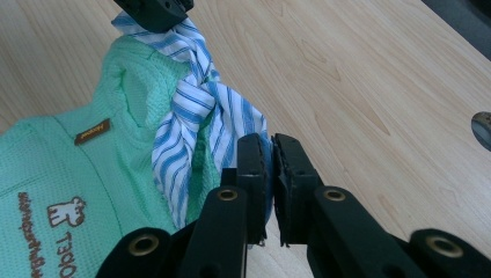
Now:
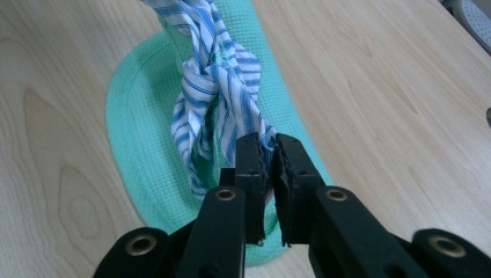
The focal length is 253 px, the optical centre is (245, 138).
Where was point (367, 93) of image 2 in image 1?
[335, 122]
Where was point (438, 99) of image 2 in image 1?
[415, 114]
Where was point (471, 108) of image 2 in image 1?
[454, 118]
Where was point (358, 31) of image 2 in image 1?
[326, 55]
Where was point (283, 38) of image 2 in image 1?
[246, 80]
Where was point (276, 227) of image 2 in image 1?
hidden
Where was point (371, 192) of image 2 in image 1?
hidden
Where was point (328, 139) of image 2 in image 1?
hidden
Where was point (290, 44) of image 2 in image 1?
[253, 84]
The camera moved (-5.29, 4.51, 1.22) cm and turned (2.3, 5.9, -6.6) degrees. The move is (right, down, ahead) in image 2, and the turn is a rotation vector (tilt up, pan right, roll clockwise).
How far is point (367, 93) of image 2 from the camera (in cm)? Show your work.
Match in image 1: (335, 122)
Lens distortion: small
Corrected for the turn = (335, 122) rotated by (-2.3, -5.9, 6.6) degrees = (307, 141)
Disparity in x = 307 - 367 = -60 px
Pixels from centre = 307 - 245 = 62 px
Depth = (focal length * move right - pixels from centre * move ahead) / disparity = (253 * (-5.29) - 62 * 1.22) / (-60) = (-1338.37 - 75.64) / (-60) = -1414.01 / (-60) = 23.6 cm
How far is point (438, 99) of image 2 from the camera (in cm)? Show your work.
Match in image 1: (415, 114)
Lens distortion: small
Corrected for the turn = (415, 114) rotated by (-2.3, -5.9, 6.6) degrees = (380, 142)
Disparity in x = 380 - 438 = -58 px
Pixels from centre = 380 - 245 = 135 px
Depth = (focal length * move right - pixels from centre * move ahead) / disparity = (253 * (-5.29) - 135 * 1.22) / (-58) = (-1338.37 - 164.7) / (-58) = -1503.07 / (-58) = 25.9 cm
